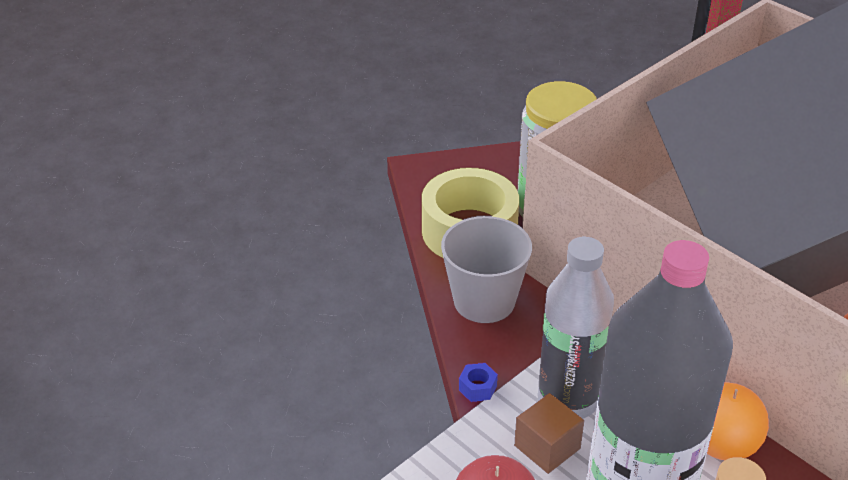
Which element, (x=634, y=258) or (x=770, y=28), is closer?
(x=634, y=258)

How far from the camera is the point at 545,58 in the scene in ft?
9.566

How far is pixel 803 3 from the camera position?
311.9cm

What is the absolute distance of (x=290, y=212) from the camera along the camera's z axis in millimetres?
2452

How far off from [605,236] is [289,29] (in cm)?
212.3

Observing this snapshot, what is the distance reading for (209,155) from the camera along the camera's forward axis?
261.1cm

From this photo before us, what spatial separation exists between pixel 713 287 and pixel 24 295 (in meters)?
1.665

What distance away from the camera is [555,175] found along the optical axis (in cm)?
107.6

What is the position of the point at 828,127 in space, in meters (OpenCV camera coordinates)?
(0.372, -0.104, 1.027)

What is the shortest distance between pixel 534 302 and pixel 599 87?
1.747m

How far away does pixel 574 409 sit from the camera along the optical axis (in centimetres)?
102.7

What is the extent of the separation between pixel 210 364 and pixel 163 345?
110 mm

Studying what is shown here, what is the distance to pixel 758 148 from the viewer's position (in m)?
1.053

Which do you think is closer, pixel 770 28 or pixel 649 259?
pixel 649 259

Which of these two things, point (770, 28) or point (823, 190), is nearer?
point (823, 190)

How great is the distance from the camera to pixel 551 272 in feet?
3.789

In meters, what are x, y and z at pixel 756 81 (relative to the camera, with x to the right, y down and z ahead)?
(0.327, -0.156, 1.096)
